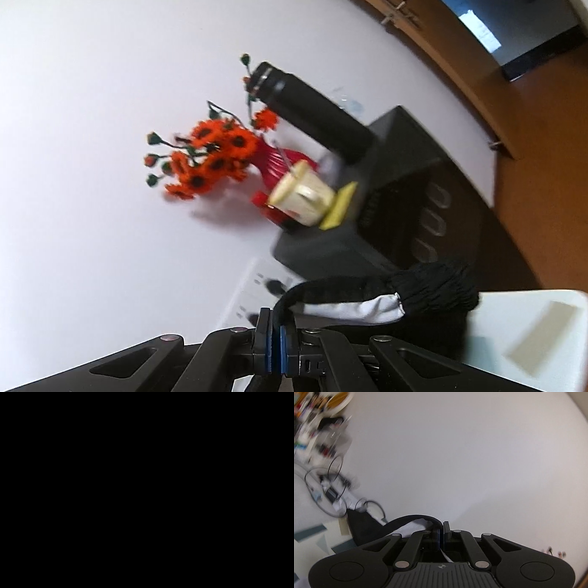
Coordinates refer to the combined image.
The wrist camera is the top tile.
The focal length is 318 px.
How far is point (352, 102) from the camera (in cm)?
68.6
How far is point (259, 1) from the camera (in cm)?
79.3
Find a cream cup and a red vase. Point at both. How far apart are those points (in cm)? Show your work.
Cream cup: pixel (301, 194), depth ≈ 49.4 cm
Red vase: pixel (270, 162), depth ≈ 60.9 cm
Difference across the image ≈ 9.3 cm
Depth difference = 60.9 − 49.4 = 11.5 cm
Total distance = √(difference across the image² + depth difference²) = √(9.3² + 11.5²) = 14.8 cm
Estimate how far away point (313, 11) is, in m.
0.866
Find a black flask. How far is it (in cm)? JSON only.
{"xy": [312, 109], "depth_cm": 51.3}
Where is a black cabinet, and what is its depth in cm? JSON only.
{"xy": [410, 207], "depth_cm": 49.5}
